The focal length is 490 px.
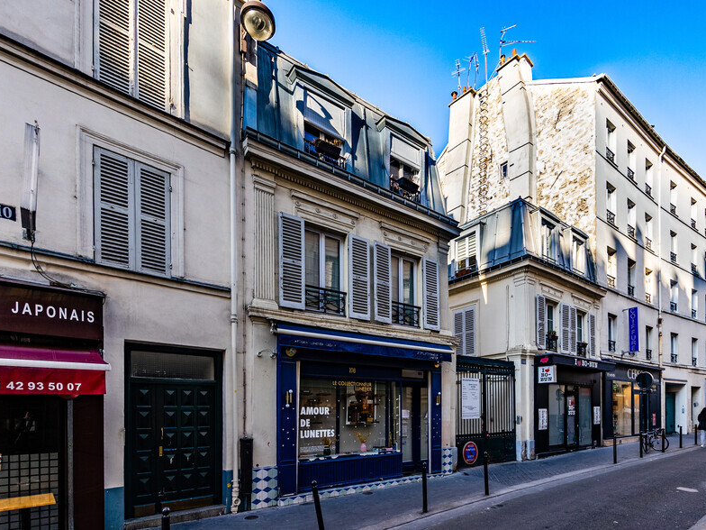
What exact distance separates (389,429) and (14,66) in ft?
33.5

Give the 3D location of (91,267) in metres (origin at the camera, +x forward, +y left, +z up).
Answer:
(7.46, 4.01, -0.03)

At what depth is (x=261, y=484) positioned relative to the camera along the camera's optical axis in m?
9.06

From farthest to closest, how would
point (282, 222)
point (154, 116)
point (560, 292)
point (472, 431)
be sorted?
point (560, 292)
point (472, 431)
point (282, 222)
point (154, 116)

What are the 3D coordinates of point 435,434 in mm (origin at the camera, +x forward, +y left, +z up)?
(12539, -2135, -4394)

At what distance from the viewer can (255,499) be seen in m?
8.94

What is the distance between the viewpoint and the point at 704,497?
31.3 ft

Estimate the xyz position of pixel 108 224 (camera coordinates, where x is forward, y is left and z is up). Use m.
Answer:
(7.83, 3.93, 0.64)

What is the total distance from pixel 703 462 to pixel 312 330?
12538 millimetres

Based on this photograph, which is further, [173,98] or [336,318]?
[336,318]

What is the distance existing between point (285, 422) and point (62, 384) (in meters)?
4.29

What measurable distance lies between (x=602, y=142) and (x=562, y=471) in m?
15.3

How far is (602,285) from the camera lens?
20.5m

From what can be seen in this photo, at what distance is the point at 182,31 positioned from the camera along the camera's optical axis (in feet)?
30.0

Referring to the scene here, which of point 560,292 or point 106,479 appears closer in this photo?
point 106,479

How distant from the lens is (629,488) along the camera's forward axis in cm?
1037

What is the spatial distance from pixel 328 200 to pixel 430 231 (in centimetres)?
369

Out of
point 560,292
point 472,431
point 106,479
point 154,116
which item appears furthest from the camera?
point 560,292

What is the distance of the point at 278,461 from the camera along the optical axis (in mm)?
9394

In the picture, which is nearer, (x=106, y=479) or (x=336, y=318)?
(x=106, y=479)

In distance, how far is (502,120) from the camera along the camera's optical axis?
75.8ft

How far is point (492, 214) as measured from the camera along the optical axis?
18382 millimetres

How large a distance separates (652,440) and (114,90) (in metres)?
20.5
